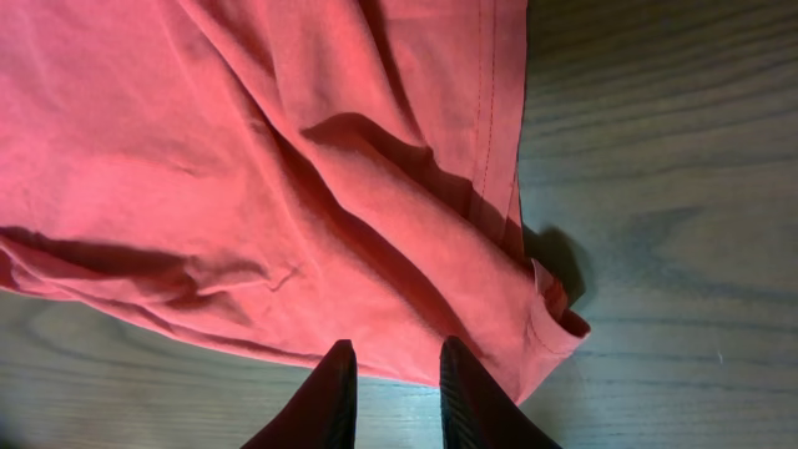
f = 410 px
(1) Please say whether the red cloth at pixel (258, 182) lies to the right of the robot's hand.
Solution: Nope.
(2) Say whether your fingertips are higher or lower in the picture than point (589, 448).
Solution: Higher.
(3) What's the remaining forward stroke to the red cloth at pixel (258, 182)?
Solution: 12.9 cm.
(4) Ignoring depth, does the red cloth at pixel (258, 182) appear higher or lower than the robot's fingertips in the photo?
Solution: Higher.
